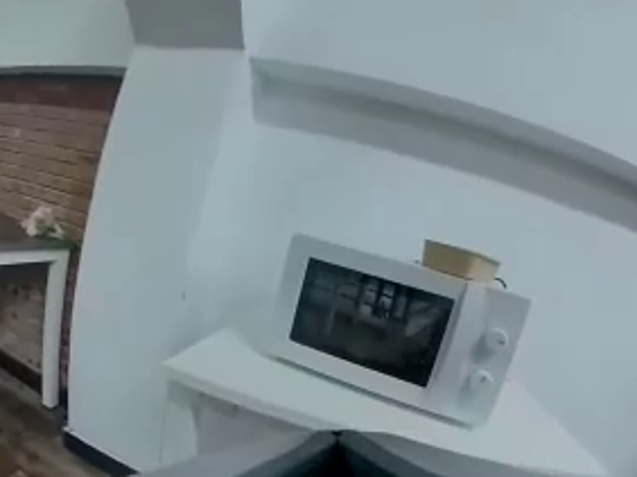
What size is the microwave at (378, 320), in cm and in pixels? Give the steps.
Real size: about 42.1 cm
Edge pixels: (281, 288), (508, 364)
Size in the image = sqrt((508 - 281)^2 + (364 - 288)^2) = 239 px
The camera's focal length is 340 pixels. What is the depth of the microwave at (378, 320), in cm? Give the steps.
Depth = focal length * real size / size in the image = 340 * 42.1 / 239 = 59.9 cm
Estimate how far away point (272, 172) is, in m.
1.063
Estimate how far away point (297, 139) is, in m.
1.049
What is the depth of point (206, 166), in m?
0.895
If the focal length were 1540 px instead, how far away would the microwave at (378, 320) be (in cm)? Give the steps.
Depth = focal length * real size / size in the image = 1540 * 42.1 / 239 = 271.3 cm
